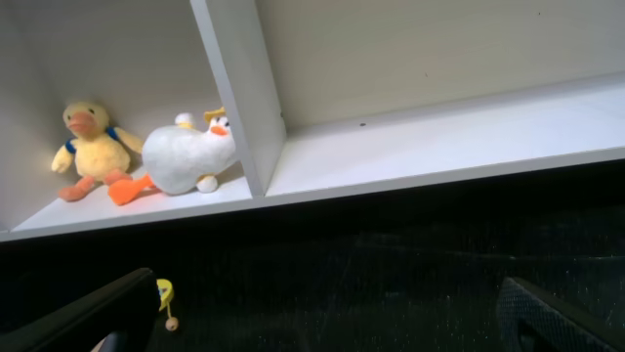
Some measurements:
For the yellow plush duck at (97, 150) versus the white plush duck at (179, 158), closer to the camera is the white plush duck.
